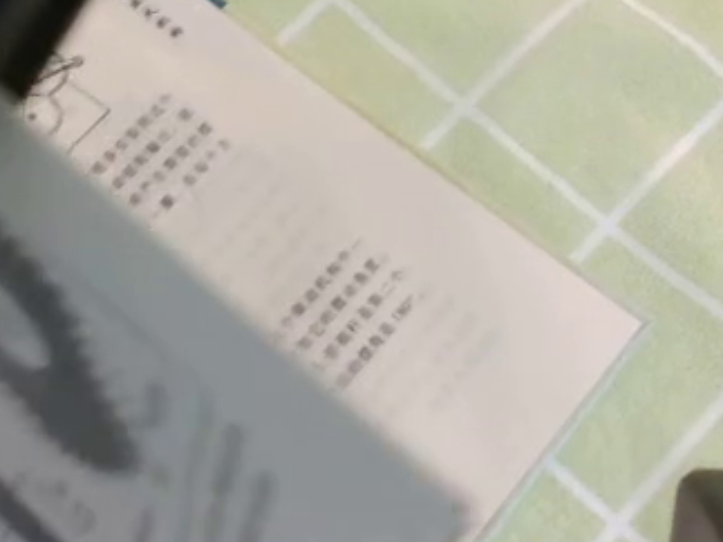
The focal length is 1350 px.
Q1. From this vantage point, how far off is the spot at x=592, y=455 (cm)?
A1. Approx. 27.2 cm.

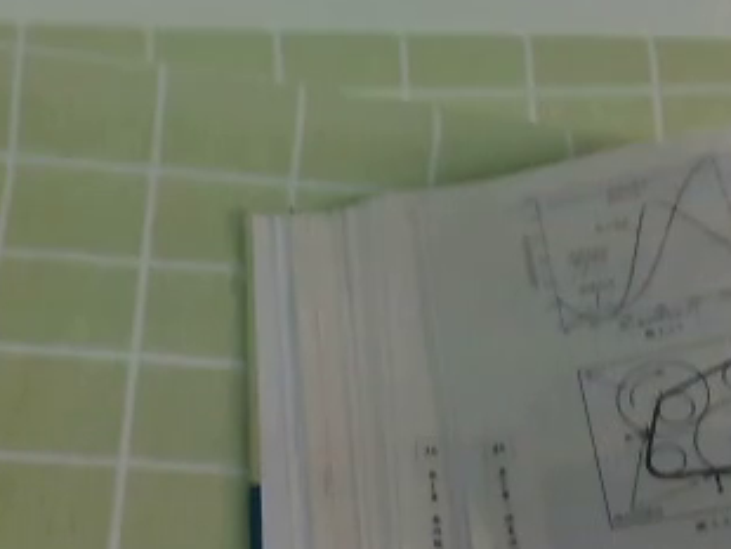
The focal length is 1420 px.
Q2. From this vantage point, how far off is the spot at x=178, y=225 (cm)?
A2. Approx. 50.3 cm.

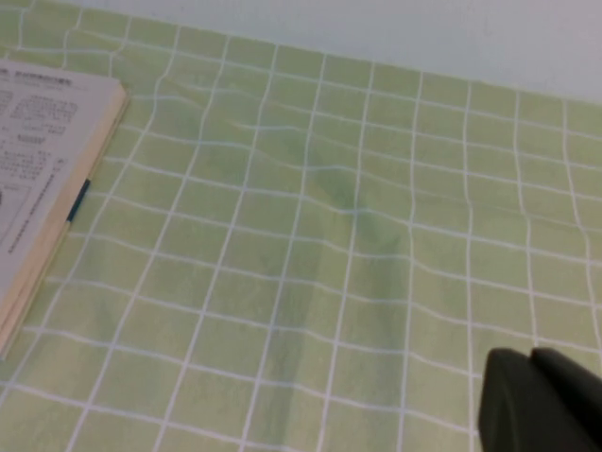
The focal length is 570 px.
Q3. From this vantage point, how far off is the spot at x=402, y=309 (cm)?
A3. Approx. 40.3 cm.

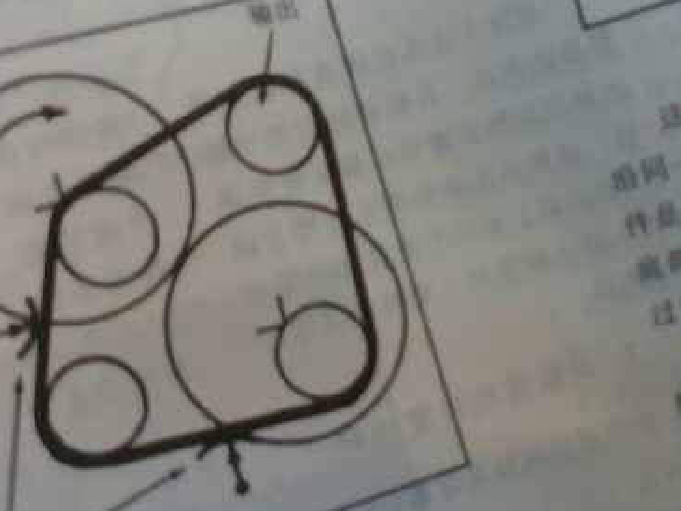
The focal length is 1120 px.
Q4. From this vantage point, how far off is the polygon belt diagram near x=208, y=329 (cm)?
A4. Approx. 10.7 cm.

